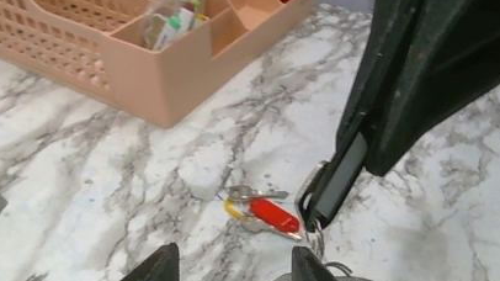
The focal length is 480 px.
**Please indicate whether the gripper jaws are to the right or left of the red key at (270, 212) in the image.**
left

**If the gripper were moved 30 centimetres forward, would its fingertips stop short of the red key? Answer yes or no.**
no

